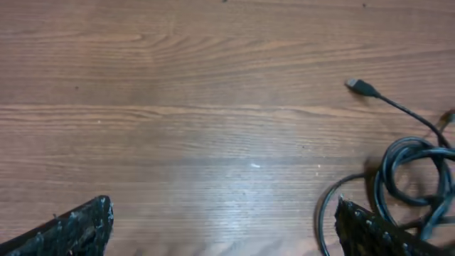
Input: What's the range from the camera to the coil seen at 409,174? Round it.
Output: ~0.29 m
Input: Where does the coil seen at 409,174 sit laterally compared with the fingertips? Round it.
Output: Right by 0.23 m
